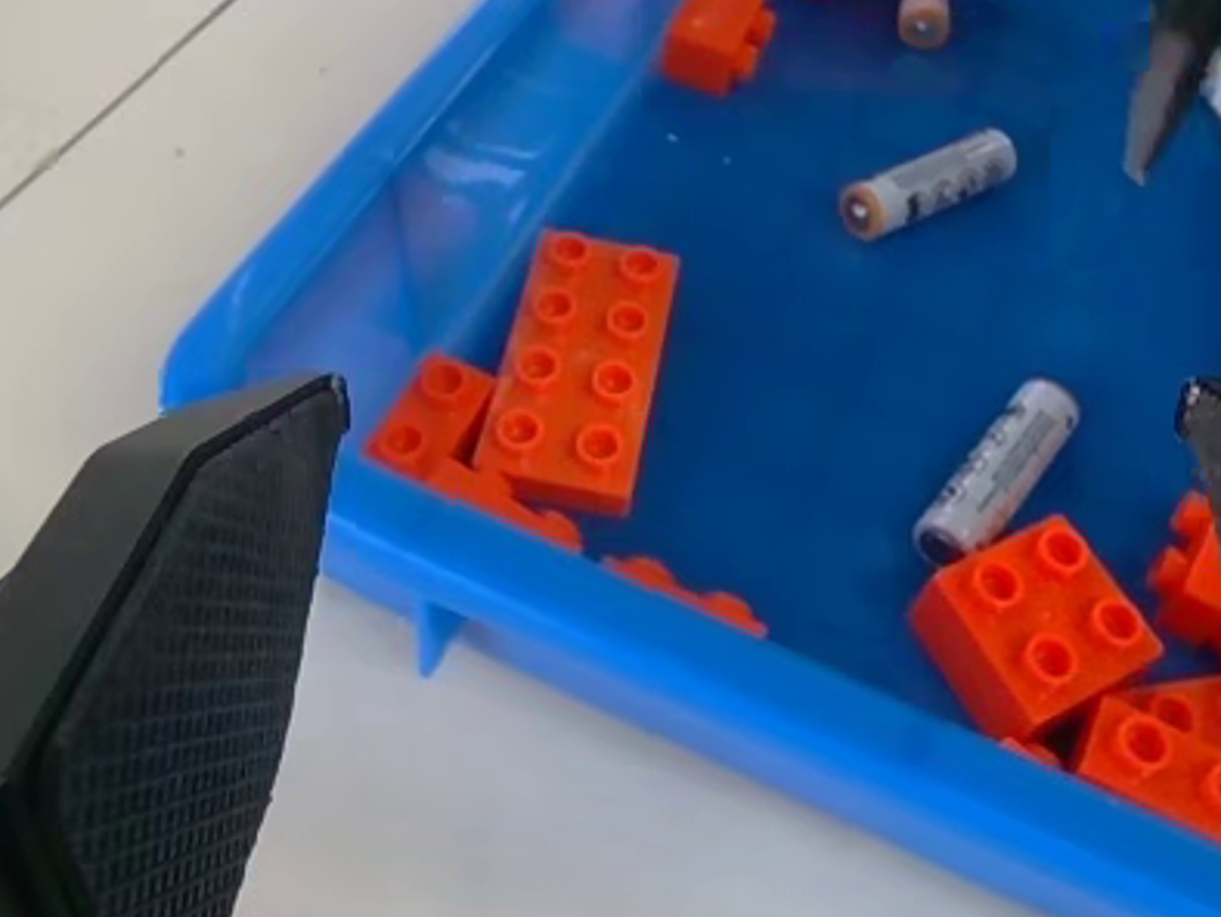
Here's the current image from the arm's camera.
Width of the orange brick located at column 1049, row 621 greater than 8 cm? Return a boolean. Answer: false
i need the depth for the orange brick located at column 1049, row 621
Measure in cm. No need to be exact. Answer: 21 cm
